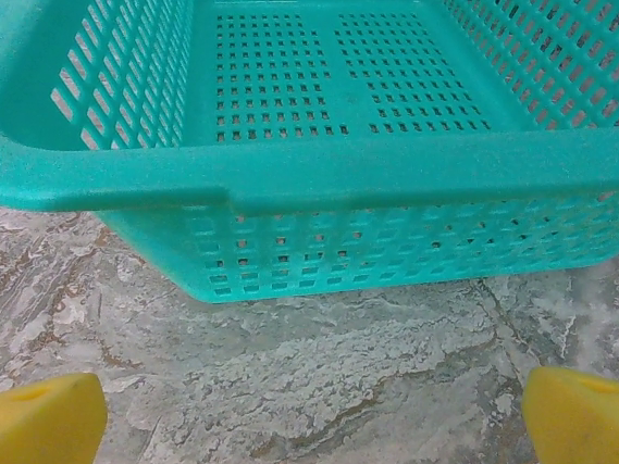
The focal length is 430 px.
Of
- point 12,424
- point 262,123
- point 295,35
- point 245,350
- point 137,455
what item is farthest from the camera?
point 295,35

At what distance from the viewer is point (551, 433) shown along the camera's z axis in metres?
0.085

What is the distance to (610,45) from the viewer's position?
0.207m

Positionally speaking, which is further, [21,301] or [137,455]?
[21,301]

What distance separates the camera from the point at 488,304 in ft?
0.603

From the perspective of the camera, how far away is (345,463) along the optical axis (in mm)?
142

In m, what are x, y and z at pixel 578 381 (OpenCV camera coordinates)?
(0.052, 0.029, 0.081)

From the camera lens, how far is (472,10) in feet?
1.047

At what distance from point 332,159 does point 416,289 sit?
12.1 centimetres

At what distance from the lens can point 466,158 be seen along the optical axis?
8.4 cm

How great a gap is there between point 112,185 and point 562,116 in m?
0.246

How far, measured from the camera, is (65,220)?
20.2cm

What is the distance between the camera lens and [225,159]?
80 mm

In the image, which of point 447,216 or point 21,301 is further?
point 21,301

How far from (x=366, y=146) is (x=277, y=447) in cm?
11.1

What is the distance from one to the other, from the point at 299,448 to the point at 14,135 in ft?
0.407

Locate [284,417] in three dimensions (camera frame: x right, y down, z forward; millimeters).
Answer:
(-9, 66, 150)

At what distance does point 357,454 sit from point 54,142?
0.436 ft

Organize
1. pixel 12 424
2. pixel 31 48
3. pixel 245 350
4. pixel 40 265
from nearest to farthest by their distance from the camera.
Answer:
pixel 12 424, pixel 31 48, pixel 245 350, pixel 40 265

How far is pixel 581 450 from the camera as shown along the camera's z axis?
76 millimetres

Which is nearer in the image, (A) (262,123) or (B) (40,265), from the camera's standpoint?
(B) (40,265)

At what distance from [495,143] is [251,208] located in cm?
5.2

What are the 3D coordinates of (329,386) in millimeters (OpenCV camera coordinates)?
(7, 58, 158)
